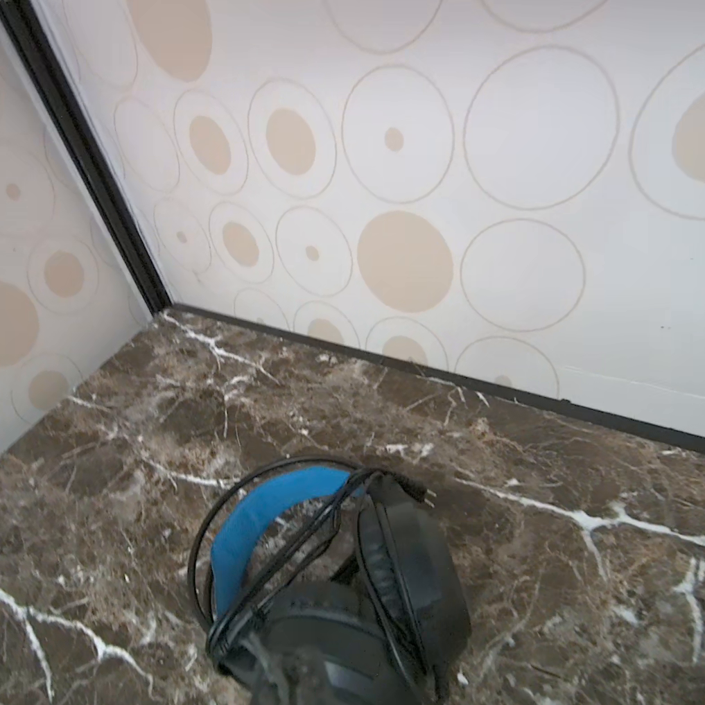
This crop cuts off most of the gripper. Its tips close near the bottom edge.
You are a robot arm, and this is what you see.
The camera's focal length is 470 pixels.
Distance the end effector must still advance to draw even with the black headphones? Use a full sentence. In the pointing direction, the distance still to close between the jaws and the black headphones is 0.117 m.
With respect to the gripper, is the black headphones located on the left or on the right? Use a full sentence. To line up with the black headphones, the gripper must shift right.
